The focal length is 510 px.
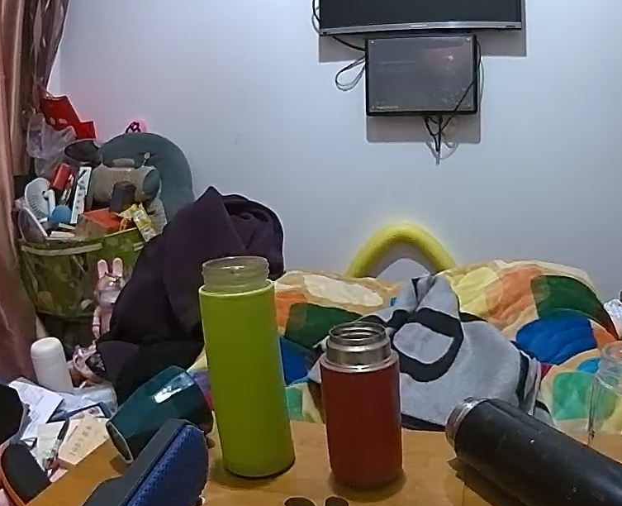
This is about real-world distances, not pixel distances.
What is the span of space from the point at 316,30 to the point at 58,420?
1.600 meters

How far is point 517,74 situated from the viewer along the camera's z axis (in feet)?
5.459

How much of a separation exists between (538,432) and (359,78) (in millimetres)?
1712

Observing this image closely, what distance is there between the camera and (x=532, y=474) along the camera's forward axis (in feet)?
0.987

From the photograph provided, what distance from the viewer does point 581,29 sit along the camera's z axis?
5.073 ft

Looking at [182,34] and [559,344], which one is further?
[182,34]

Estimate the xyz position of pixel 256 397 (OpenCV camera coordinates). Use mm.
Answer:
(-46, 114, 400)

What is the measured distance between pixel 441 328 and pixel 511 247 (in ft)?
4.051

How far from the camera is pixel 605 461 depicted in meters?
0.271

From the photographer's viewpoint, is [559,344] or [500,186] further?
[500,186]

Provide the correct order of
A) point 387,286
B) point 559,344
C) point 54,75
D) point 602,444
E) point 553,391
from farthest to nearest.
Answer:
point 54,75 → point 387,286 → point 559,344 → point 553,391 → point 602,444

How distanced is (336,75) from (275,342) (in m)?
1.644

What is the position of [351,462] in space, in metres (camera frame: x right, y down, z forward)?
(0.027, 0.164, 0.377)

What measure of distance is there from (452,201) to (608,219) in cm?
60.4

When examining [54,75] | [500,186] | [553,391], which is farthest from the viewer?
[54,75]

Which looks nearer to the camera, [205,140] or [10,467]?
[10,467]

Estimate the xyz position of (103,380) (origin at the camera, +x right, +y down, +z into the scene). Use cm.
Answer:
(-49.4, 28.2, 109.8)

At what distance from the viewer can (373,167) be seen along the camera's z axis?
190.7 centimetres

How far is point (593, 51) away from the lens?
1552 millimetres

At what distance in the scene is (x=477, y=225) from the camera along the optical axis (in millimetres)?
1837

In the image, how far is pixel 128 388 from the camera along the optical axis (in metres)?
0.944

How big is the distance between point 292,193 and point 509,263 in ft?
3.544

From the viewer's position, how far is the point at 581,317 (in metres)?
0.866
